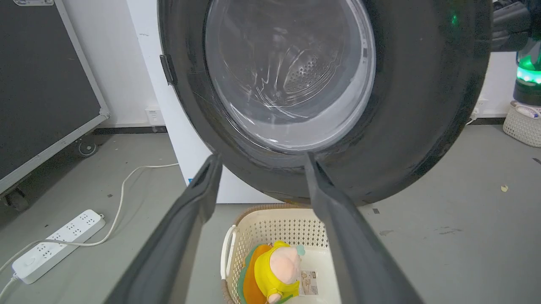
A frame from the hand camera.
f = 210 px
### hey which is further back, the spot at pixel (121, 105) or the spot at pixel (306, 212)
The spot at pixel (121, 105)

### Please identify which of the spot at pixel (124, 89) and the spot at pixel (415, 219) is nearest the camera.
The spot at pixel (415, 219)

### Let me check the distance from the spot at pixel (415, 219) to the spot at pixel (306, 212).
39.8 cm

